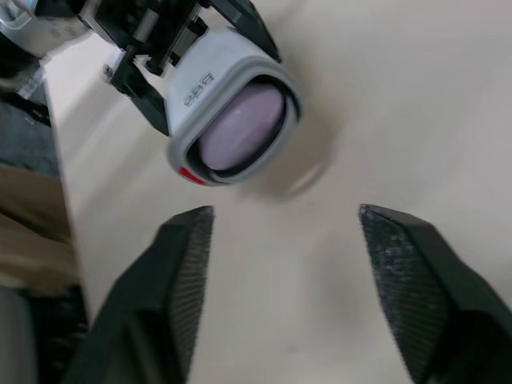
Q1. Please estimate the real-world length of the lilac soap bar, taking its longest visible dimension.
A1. Approximately 0.047 m.

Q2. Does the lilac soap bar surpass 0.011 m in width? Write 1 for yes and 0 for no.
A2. 1

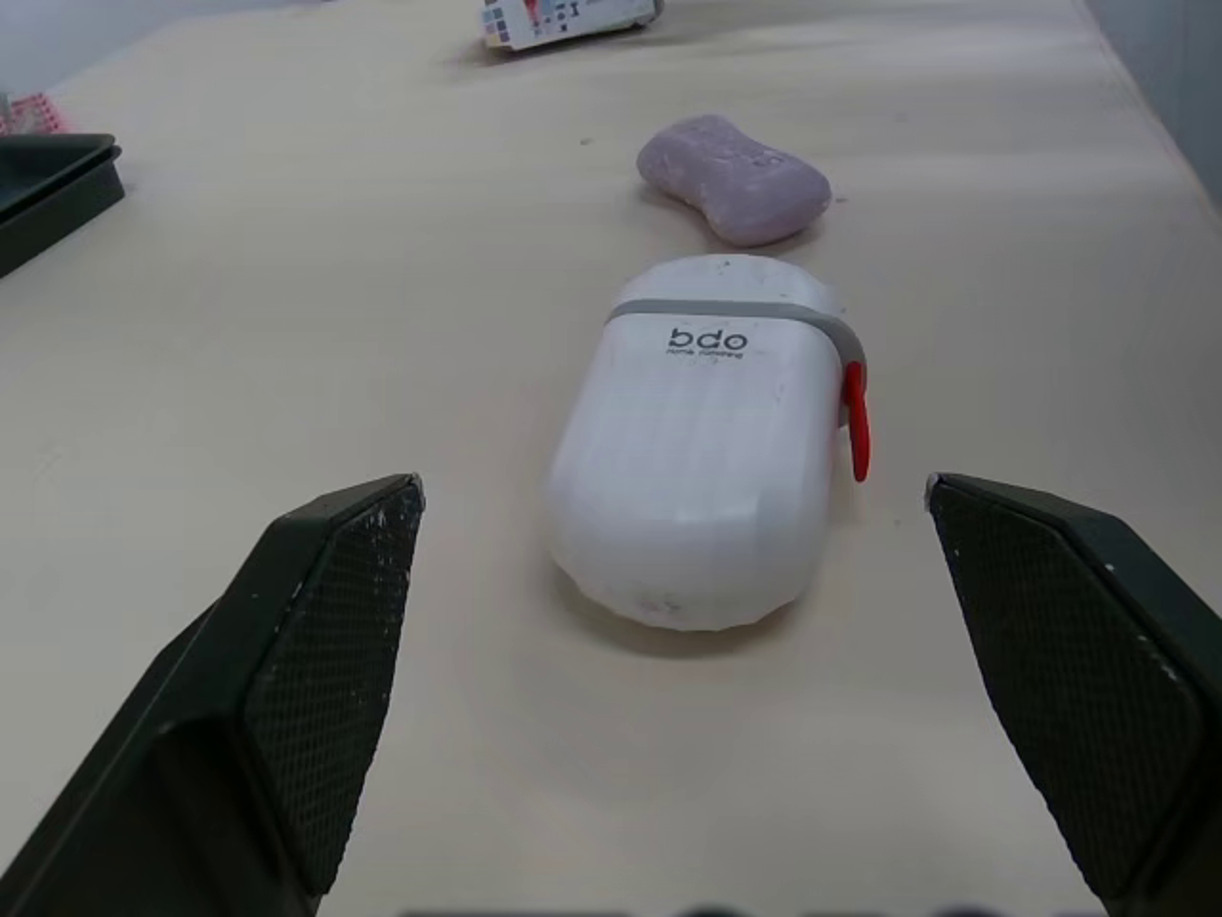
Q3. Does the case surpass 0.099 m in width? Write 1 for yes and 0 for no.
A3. 0

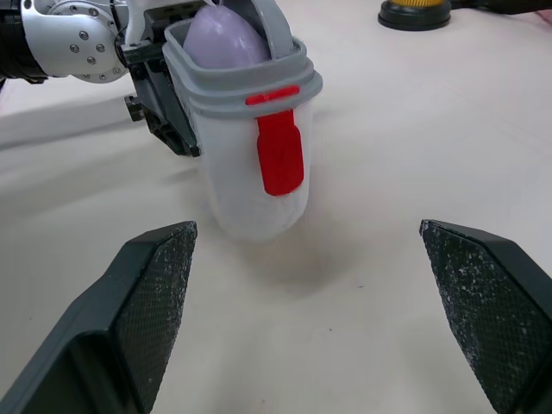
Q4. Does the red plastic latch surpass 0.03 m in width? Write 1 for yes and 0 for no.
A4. 0

